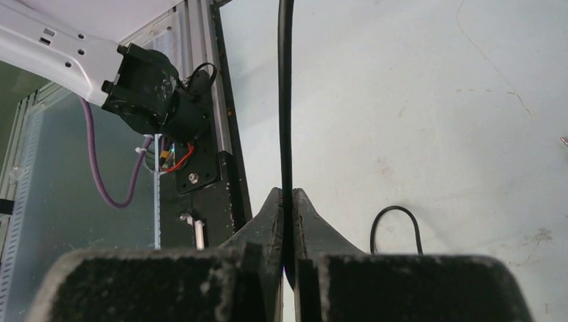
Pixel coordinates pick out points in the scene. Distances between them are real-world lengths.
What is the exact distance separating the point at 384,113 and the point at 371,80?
49mm

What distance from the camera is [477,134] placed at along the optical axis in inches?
12.10

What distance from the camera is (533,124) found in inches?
11.35

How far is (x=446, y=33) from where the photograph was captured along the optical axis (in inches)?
14.06

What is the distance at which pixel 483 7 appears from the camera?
0.348m

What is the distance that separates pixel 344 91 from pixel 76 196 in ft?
1.642

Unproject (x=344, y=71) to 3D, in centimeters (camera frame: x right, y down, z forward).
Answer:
(7.8, -11.5, 40.2)

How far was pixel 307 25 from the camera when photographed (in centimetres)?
45.8

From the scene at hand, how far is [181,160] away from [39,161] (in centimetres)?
42.4

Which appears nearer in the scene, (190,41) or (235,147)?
(235,147)

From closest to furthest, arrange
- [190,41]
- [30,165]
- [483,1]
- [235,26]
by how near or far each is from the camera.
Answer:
[483,1] < [235,26] < [190,41] < [30,165]

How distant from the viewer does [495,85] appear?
0.314m

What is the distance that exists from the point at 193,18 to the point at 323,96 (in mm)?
341

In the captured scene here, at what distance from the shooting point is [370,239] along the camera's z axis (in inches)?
12.54

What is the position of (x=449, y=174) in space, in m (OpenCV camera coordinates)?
(0.163, 0.013, 0.307)

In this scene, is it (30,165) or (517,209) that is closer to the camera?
(517,209)

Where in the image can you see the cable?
(286,90)

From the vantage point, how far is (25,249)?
22.83 inches
